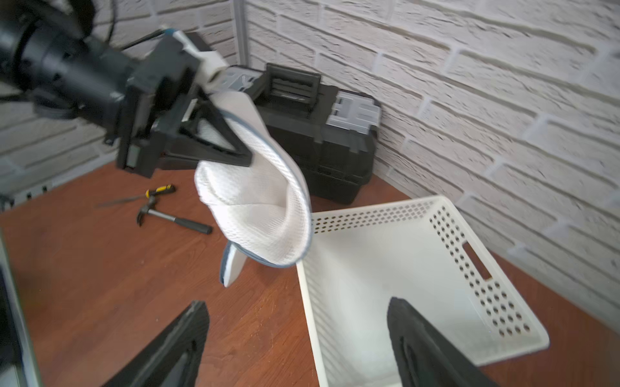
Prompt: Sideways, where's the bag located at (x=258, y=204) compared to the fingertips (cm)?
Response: Left 4.4cm.

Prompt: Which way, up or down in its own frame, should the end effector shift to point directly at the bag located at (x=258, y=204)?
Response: Down.

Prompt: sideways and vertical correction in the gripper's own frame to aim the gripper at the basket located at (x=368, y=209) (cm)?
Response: Right 13.5cm, then down 13.9cm.

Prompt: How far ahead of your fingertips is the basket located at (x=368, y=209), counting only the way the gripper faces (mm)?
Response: 311mm.

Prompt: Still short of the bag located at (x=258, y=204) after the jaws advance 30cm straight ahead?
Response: No.

